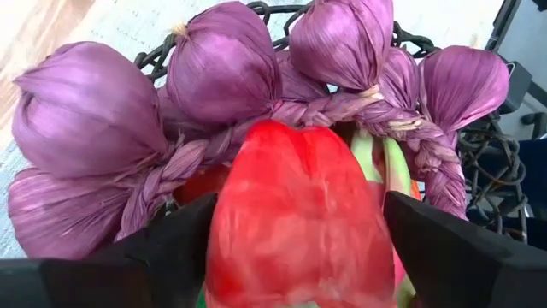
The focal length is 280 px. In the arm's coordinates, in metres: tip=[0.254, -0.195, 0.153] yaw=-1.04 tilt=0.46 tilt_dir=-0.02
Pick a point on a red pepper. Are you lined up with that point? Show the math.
Red pepper: pixel (298, 213)
Going straight down, the gripper lands at: (301, 205)
Error right in the image: about -0.007 m
Error up in the image: about 0.000 m
Image right, in the arm's axes = (cos(yaw), sin(yaw)) = (cos(-1.04), sin(-1.04)) = (0.506, -0.862)
Image up, in the arm's axes = (-sin(yaw), cos(yaw)) = (0.862, 0.506)
Move = error right * image right + error up * image up = -0.007 * (0.506, -0.862) + 0.000 * (0.862, 0.506) = (-0.004, 0.006) m
Target = tip + move = (0.254, -0.195) + (-0.004, 0.006) = (0.250, -0.189) m
Length of the move = sqrt((-0.004)^2 + 0.006^2) = 0.007 m
Lined up (within 0.02 m)? 0.007 < 0.02, so yes
